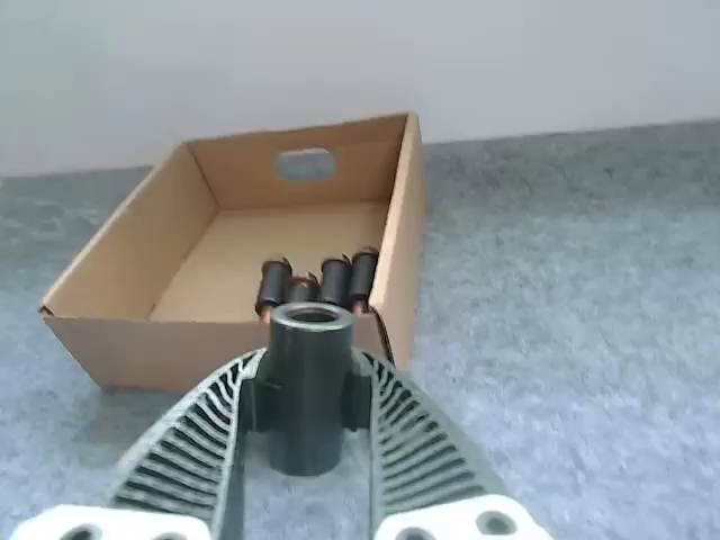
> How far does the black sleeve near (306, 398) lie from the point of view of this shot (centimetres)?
11.1 cm.
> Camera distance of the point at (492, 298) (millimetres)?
295 mm.
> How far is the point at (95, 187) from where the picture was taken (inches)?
20.9 in.
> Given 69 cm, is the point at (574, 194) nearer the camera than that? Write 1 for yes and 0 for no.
1
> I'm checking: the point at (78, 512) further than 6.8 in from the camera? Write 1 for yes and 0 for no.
0
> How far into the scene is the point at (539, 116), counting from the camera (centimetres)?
41.3 cm.
